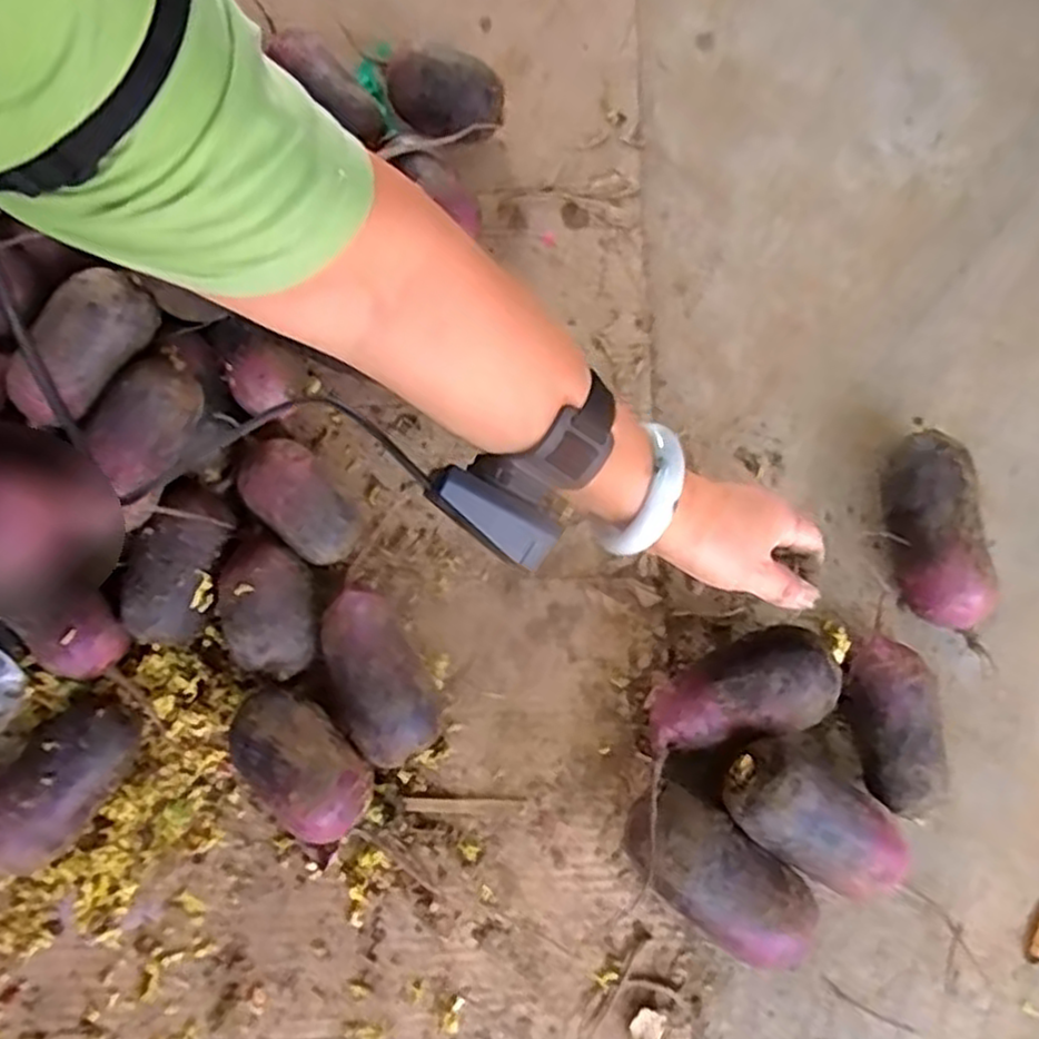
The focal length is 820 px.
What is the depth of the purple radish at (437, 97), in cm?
62.9
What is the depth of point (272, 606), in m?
0.51
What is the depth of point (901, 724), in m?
0.52
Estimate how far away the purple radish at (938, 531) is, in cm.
56.5
